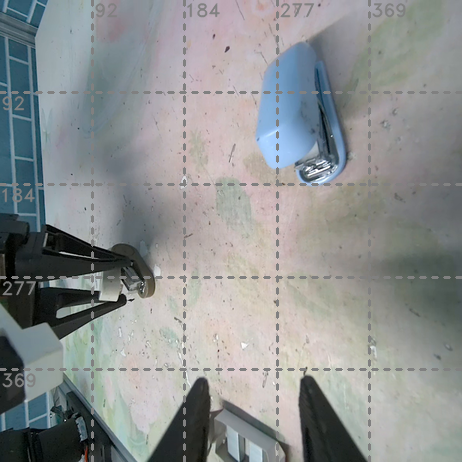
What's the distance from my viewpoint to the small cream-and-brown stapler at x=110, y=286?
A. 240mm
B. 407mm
A
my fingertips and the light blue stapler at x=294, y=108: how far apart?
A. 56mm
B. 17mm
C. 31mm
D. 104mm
D
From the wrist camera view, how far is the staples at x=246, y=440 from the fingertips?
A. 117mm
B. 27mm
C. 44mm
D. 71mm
A
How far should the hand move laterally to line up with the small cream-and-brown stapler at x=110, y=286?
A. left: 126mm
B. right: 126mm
A
